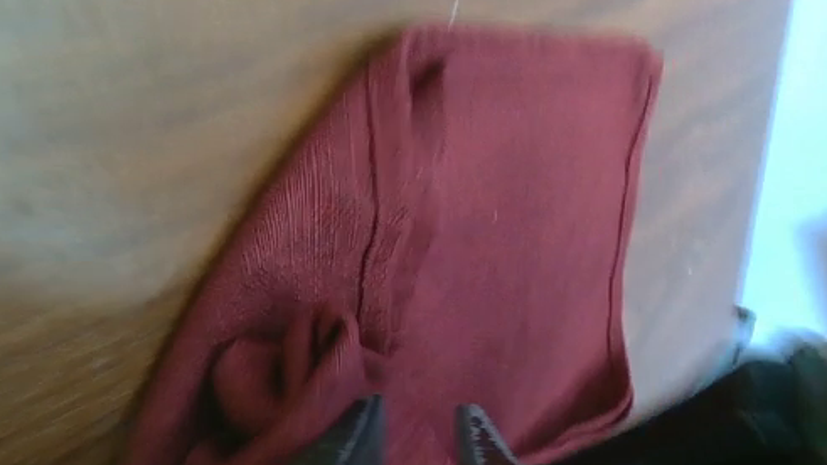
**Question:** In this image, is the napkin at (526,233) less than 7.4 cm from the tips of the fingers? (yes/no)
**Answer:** no

